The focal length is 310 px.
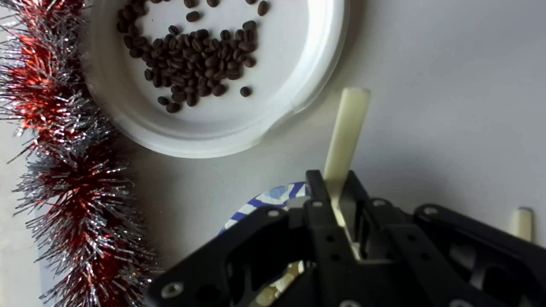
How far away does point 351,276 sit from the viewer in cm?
8.1

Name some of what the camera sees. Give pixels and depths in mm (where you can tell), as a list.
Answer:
- white spoon [347,131]: 142 mm
- bowl [277,196]

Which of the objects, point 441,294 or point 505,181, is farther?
point 505,181

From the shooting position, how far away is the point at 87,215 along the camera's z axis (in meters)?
0.229

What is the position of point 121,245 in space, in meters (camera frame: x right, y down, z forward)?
(-0.116, 0.068, 0.236)

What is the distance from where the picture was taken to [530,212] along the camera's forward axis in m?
0.206

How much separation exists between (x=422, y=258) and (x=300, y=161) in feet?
0.512

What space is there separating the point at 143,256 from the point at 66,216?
0.062 meters

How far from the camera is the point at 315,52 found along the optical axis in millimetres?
230

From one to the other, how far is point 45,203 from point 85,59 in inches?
4.71

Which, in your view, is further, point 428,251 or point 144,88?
point 144,88

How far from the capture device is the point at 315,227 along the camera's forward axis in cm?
10.6

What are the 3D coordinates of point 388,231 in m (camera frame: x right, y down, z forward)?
(0.037, 0.025, 0.102)

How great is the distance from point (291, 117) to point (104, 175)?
0.510 ft

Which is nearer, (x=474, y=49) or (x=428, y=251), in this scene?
(x=428, y=251)

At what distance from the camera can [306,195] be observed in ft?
0.543

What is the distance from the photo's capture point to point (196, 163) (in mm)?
259

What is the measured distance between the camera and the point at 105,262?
228 millimetres
